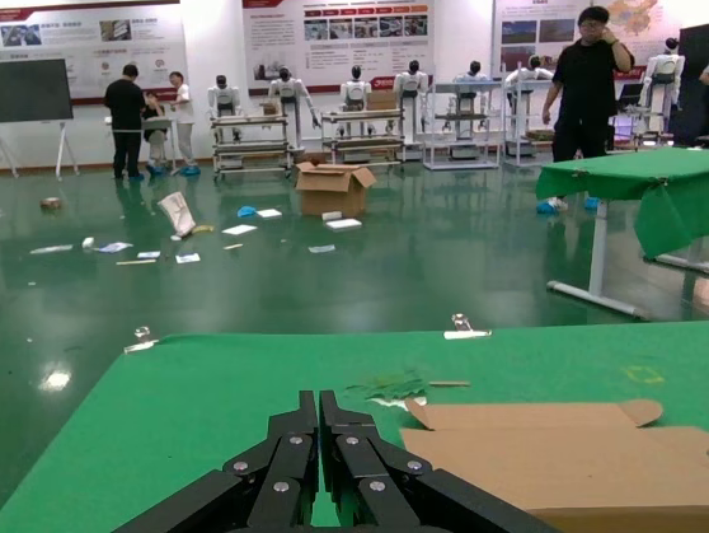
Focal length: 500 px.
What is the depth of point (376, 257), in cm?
311.9
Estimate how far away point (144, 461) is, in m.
0.552
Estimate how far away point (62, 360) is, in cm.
206.1
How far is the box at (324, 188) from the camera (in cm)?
417.4
